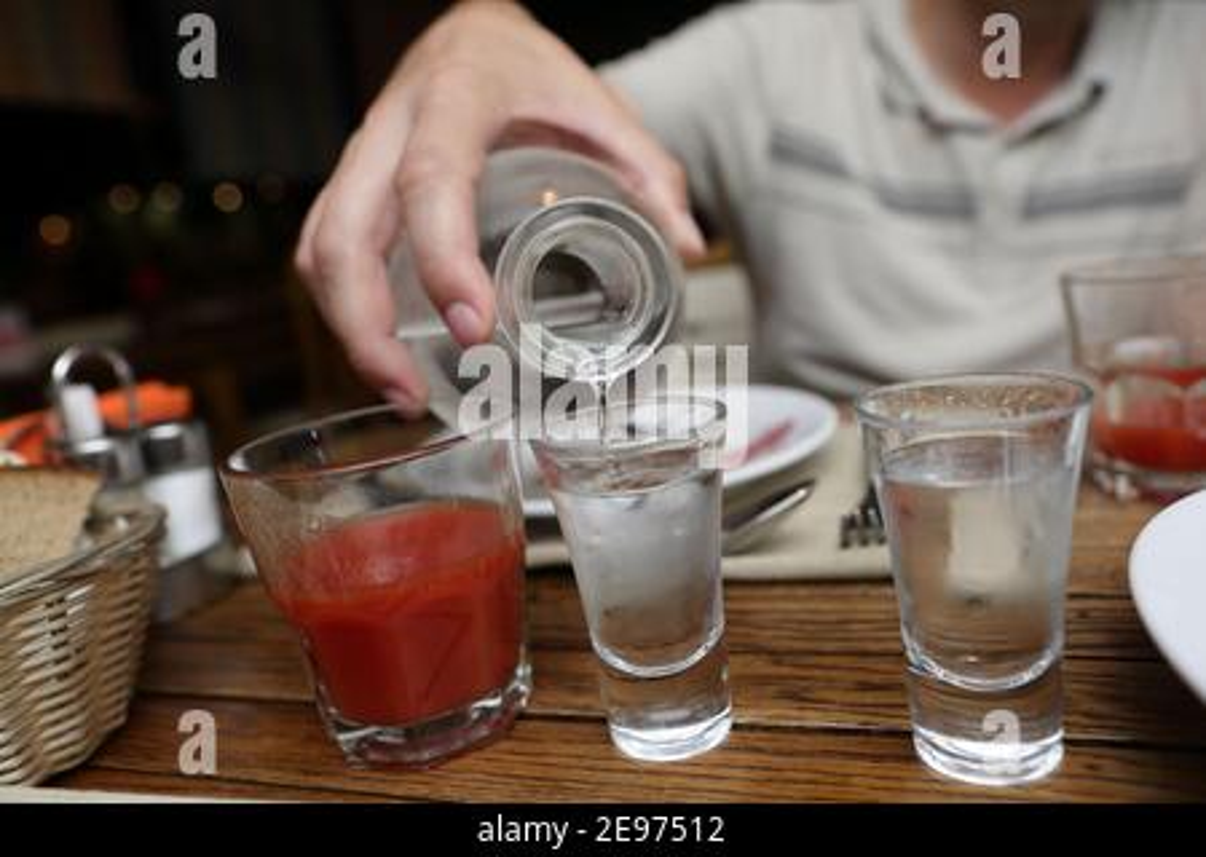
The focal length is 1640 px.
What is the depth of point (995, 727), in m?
0.383
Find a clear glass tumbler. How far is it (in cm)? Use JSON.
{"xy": [979, 558], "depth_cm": 37.4}
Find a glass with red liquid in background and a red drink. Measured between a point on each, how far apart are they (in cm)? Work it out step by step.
Glass with red liquid in background: at (392, 577), depth ~ 42.0 cm
Red drink: at (411, 609), depth ~ 42.1 cm
Offset in the image plane ~ 1.0 cm
Depth offset = 42.1 - 42.0 = 0.1 cm
Total distance = sqrt(offset in the image plane**2 + depth offset**2) = sqrt(1.0**2 + 0.1**2) = 1.0 cm
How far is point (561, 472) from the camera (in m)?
0.403
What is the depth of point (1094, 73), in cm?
80.5
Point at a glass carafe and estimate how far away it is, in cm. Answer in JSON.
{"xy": [550, 279], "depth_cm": 51.0}
